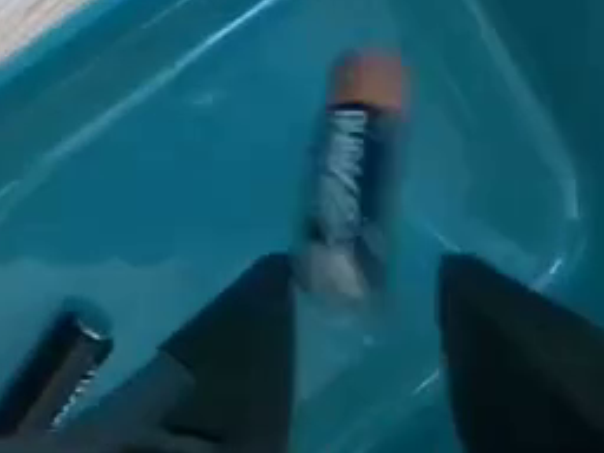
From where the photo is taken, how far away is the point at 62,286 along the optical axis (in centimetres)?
19.2

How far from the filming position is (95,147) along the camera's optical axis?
187 millimetres

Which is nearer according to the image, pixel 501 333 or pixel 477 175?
pixel 501 333

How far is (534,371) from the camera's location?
0.071 meters

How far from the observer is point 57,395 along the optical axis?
19.0 cm

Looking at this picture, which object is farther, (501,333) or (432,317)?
(432,317)

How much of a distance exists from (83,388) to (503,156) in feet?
0.423

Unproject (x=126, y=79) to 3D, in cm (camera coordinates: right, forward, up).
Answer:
(-4.3, 18.5, 3.6)

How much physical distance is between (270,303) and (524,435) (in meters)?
0.030

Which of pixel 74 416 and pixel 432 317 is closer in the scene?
pixel 74 416

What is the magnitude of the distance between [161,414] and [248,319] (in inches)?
0.78

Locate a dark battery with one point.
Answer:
(352, 175)

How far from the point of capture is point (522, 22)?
0.199m

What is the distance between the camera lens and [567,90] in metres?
0.203

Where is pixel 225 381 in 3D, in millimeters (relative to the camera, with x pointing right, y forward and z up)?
(-7, 70, -14)

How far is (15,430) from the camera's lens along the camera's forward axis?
18.8 centimetres

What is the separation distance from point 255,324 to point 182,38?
0.402ft

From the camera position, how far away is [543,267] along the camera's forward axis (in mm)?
227
